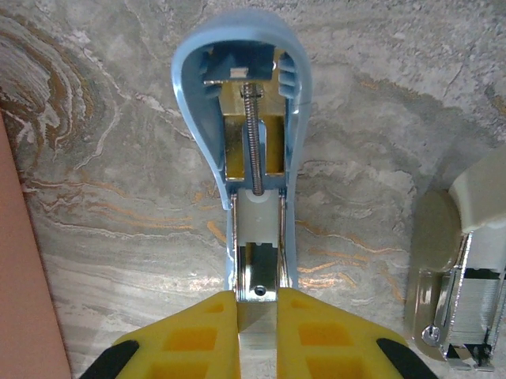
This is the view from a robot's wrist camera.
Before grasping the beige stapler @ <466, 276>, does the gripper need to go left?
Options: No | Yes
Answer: No
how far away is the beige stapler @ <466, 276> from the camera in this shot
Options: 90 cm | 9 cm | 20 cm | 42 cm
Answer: 9 cm
